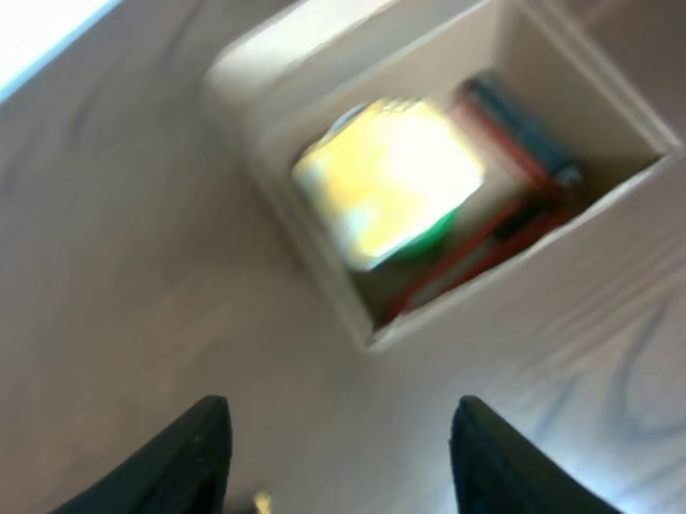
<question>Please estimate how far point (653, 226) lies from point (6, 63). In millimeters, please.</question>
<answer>574</answer>
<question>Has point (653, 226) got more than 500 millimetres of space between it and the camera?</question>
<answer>Nope</answer>
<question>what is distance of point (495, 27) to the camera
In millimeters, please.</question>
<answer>302</answer>
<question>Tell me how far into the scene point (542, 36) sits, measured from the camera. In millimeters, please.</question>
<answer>271</answer>
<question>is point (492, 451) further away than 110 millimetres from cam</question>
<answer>Nope</answer>
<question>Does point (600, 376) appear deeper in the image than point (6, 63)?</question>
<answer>Nope</answer>
